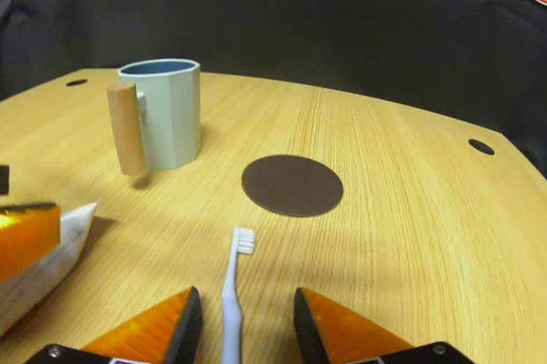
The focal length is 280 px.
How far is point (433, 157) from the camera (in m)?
0.291
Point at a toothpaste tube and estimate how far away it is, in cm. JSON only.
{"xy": [17, 282], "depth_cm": 11.0}
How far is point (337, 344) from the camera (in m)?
0.084
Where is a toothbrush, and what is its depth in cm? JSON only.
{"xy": [230, 344], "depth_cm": 11.4}
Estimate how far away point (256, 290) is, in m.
0.149
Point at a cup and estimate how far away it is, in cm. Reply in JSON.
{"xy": [166, 111], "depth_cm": 20.8}
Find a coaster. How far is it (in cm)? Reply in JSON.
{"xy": [291, 185], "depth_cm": 23.2}
